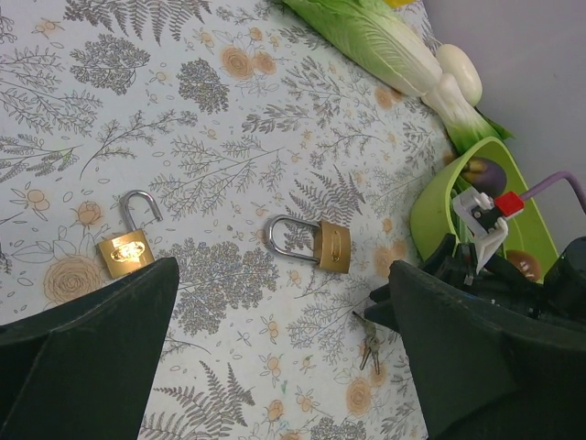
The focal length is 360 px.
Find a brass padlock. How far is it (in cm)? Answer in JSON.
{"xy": [332, 245], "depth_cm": 41.9}
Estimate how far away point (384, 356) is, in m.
0.453
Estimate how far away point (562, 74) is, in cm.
61.5
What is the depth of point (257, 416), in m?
0.340
